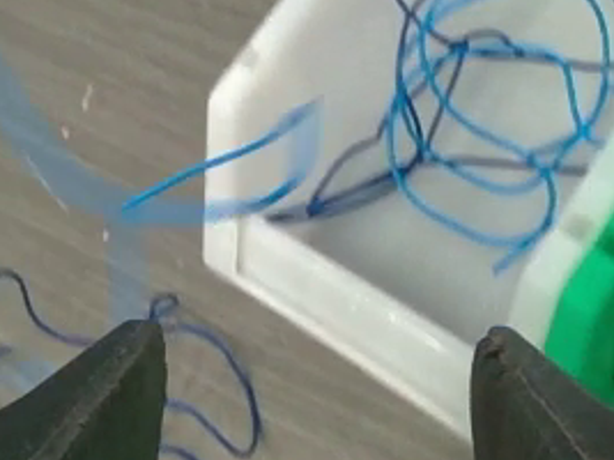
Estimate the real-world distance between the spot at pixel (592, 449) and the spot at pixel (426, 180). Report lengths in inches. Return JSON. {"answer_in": 10.0}
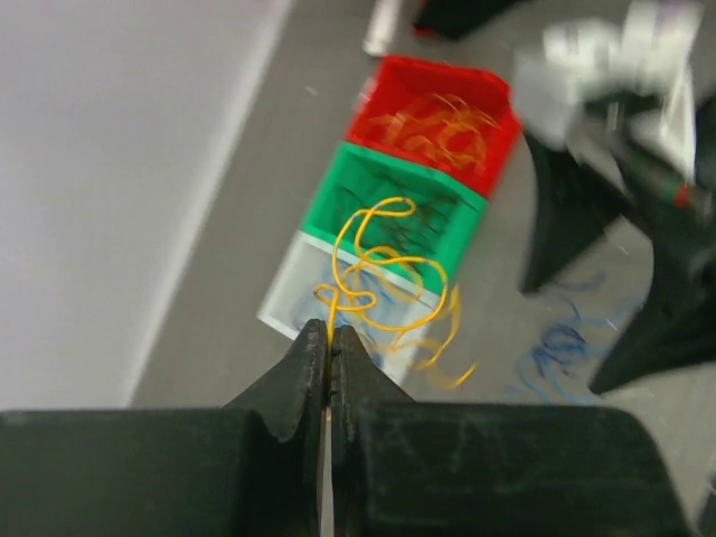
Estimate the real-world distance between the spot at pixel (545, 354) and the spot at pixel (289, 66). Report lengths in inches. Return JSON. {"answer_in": 22.4}
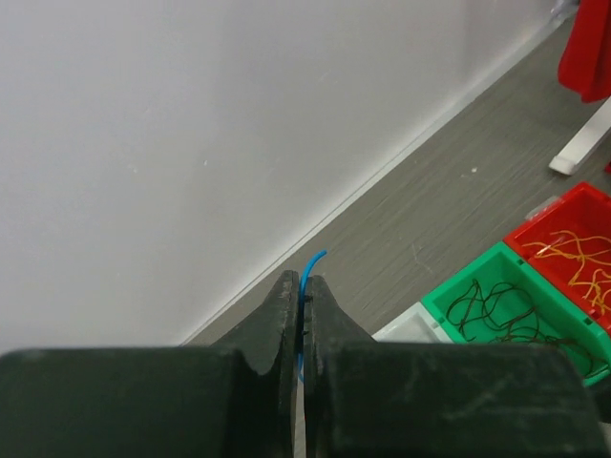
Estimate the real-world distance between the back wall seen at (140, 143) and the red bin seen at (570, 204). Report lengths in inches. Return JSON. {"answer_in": 20.3}
